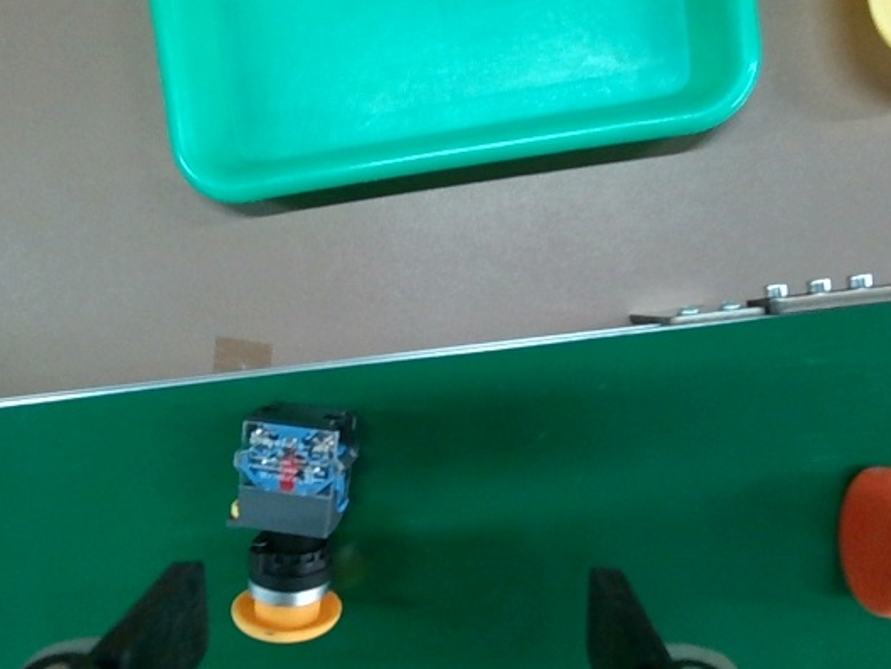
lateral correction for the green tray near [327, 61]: left
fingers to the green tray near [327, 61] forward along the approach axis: 6 in
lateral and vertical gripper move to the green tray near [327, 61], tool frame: 2 in to the left / 7 in up
